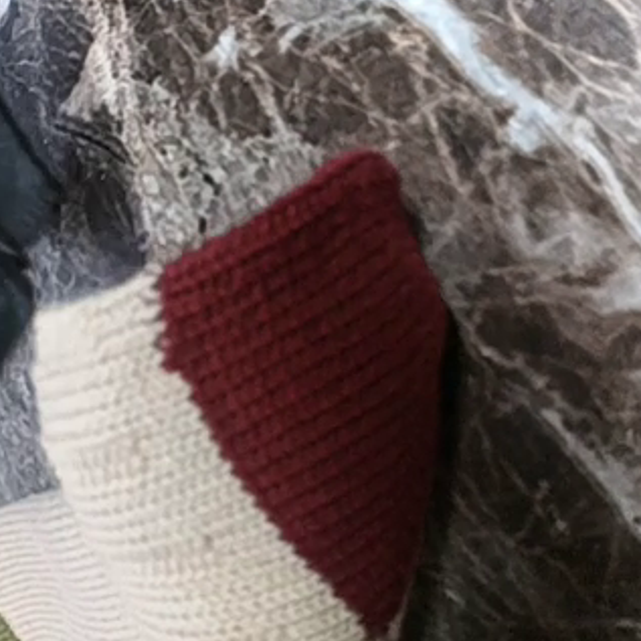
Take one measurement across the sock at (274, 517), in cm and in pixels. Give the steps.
Real size ≈ 3.8 cm
Opposite edges: (121, 594), (437, 436)
Size in the image = √((437 - 121)² + (594 - 436)²) = 353 px
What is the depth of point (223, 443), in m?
0.062
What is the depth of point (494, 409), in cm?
7.8
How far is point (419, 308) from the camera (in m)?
0.075
